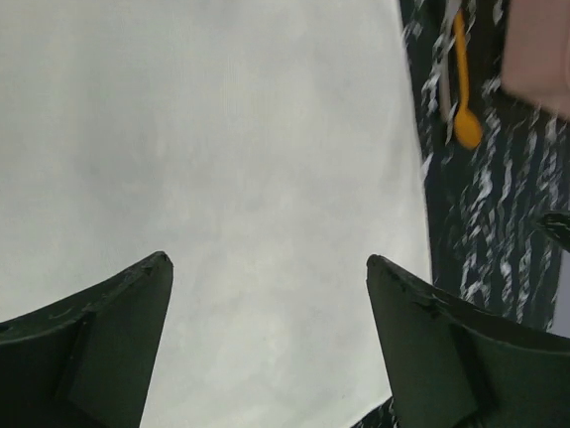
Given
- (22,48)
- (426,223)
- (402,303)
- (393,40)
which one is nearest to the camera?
(402,303)

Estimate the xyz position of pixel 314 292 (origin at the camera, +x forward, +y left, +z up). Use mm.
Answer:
(373, -28, -75)

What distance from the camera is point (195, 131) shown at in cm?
29.4

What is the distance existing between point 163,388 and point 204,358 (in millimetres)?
38

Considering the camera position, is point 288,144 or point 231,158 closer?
point 231,158

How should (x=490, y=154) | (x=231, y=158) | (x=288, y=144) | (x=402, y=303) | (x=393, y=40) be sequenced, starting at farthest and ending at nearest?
(x=490, y=154)
(x=393, y=40)
(x=288, y=144)
(x=231, y=158)
(x=402, y=303)

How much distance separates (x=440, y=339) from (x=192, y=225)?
0.24 m

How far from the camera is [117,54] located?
0.847 ft

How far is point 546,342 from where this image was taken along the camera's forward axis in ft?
0.24

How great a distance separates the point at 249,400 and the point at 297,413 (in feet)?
0.20

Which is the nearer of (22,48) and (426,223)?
(22,48)

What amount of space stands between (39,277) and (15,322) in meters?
0.20

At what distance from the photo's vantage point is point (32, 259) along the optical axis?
0.24m

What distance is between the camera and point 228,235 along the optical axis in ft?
1.04

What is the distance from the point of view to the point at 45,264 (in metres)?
0.25

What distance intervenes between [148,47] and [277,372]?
294 mm

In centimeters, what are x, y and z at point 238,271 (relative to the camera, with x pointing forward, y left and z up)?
(32.6, 4.0, -4.8)

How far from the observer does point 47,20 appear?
0.769ft

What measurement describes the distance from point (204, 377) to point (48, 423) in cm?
27.0

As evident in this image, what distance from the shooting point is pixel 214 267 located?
314 mm

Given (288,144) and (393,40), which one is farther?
(393,40)

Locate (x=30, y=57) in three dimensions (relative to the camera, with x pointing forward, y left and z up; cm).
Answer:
(23.2, 15.7, 9.7)

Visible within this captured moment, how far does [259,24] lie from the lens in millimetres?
313
